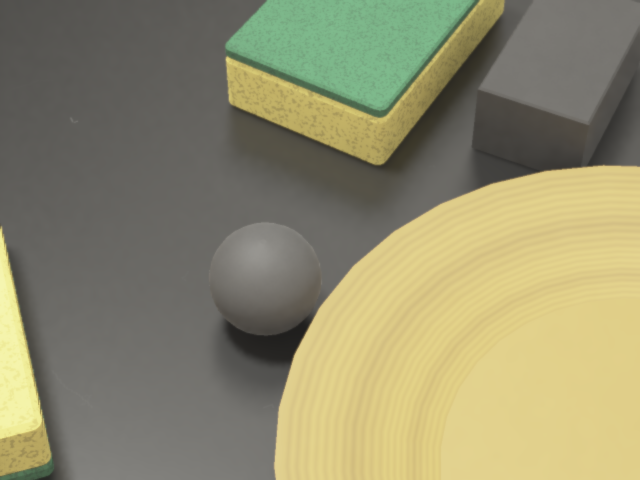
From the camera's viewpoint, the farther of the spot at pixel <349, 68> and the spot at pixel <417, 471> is the spot at pixel <349, 68>.
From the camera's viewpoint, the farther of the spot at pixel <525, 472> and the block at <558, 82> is the block at <558, 82>.
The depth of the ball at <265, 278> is 473 millimetres.
